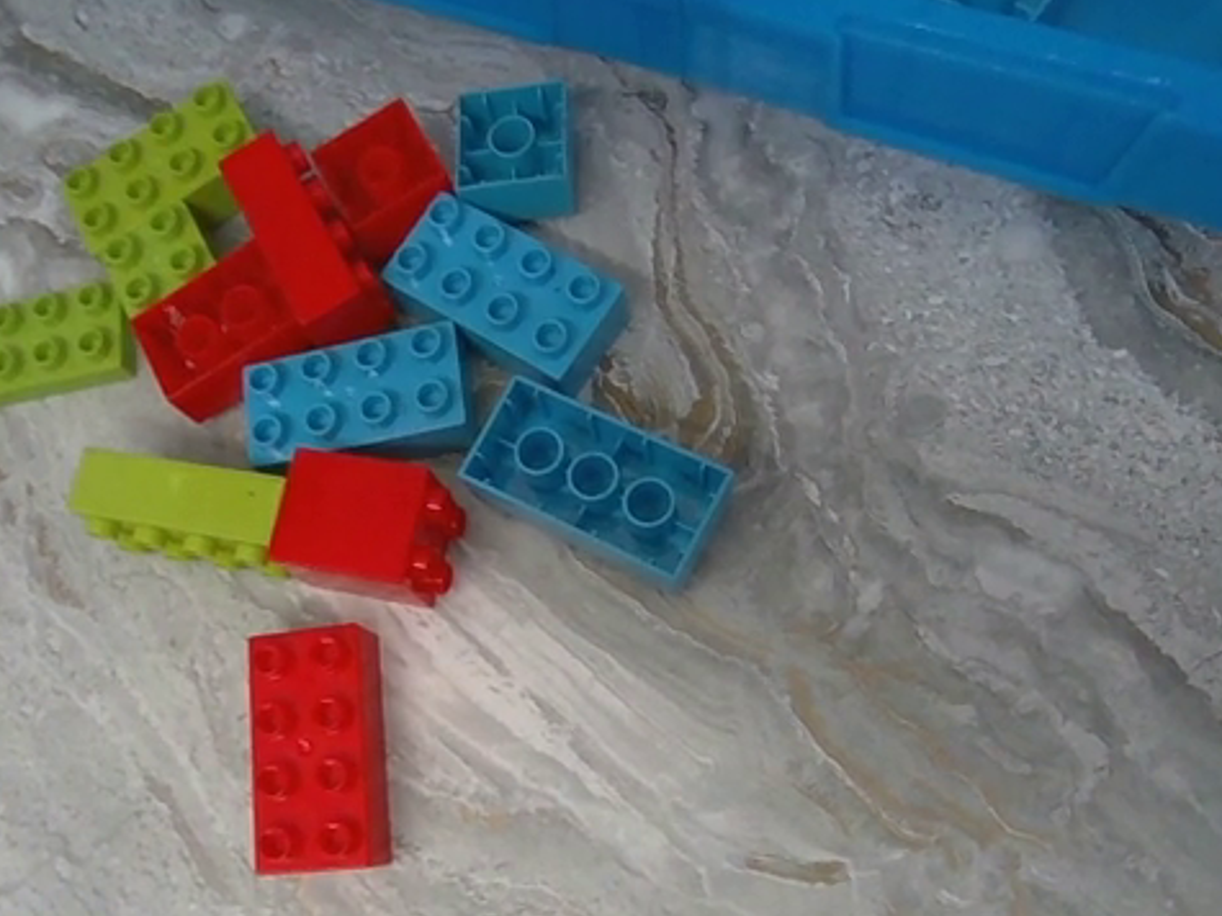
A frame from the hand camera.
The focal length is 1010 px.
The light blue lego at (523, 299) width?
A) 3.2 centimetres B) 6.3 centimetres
A) 3.2 centimetres
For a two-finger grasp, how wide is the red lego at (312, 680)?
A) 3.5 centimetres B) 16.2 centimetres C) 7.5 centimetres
A) 3.5 centimetres
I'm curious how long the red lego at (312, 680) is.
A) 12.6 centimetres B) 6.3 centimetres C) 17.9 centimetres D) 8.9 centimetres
B) 6.3 centimetres
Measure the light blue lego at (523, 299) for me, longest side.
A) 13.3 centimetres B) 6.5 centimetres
B) 6.5 centimetres
